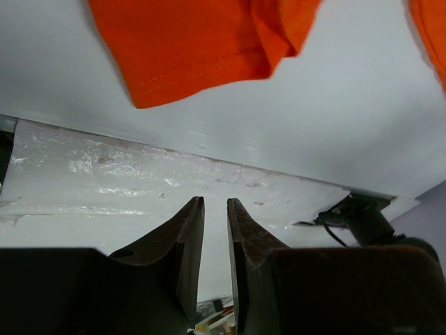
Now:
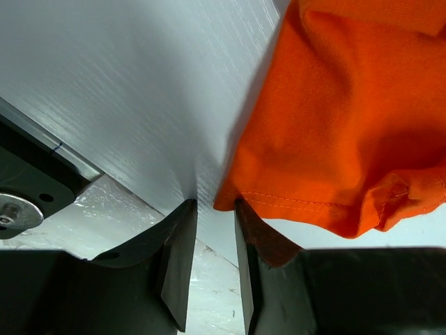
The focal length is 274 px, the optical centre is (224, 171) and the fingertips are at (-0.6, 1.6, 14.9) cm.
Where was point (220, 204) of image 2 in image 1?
[138, 100]
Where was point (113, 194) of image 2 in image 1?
[41, 135]
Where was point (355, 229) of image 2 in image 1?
[267, 65]
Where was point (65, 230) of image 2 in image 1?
[36, 186]
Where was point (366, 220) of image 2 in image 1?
[270, 49]
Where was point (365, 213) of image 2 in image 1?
[264, 40]
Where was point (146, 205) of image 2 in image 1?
[79, 132]
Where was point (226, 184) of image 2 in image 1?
[126, 78]
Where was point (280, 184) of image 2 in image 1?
[176, 52]
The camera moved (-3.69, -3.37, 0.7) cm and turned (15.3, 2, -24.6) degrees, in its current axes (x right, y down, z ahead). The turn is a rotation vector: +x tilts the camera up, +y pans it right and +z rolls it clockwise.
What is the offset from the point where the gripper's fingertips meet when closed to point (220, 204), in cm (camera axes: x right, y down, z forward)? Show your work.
Match in image 1: (138, 100)
Lens distortion: small
Without the rotation = (138, 100) rotated by (-15.3, -2, 24.6) degrees = (153, 142)
Disparity in x = 153 - 220 = -67 px
Pixels from centre = 153 - 224 = -71 px
Depth = (focal length × move right - pixels from centre × move ahead) / disparity = (274 × (-3.69) - (-71) × 0.7) / (-67) = (-1011.06 - (-49.7)) / (-67) = -961.36 / (-67) = 14.3 cm
Right of the camera = (x - centre x) × depth / focal length = (220 - 224) × 14.3 / 274 = -0.2 cm
Down from the camera = (y - centre y) × depth / focal length = (204 - 171) × 14.3 / 274 = 1.7 cm
From the fingertips = (right, down, depth) - fingertips = (-0.2, 1.7, 14.3) - (-0.6, 1.6, 14.9) = (0.4, 0.1, -0.6) cm
Between the fingers? yes
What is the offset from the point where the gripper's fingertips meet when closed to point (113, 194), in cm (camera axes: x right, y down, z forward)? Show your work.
Match in image 1: (41, 135)
Lens distortion: small
Without the rotation = (41, 135) rotated by (-15.3, -2, 24.6) degrees = (50, 132)
Disparity in x = 50 - 113 = -63 px
Pixels from centre = 50 - 224 = -174 px
Depth = (focal length × move right - pixels from centre × move ahead) / disparity = (274 × (-3.69) - (-174) × 0.7) / (-63) = (-1011.06 - (-121.8)) / (-63) = -889.26 / (-63) = 14.1 cm
Right of the camera = (x - centre x) × depth / focal length = (113 - 224) × 14.1 / 274 = -5.7 cm
Down from the camera = (y - centre y) × depth / focal length = (194 - 171) × 14.1 / 274 = 1.2 cm
From the fingertips = (right, down, depth) - fingertips = (-5.7, 1.2, 14.1) - (-0.6, 1.6, 14.9) = (-5.1, -0.4, -0.8) cm
Between the fingers? no
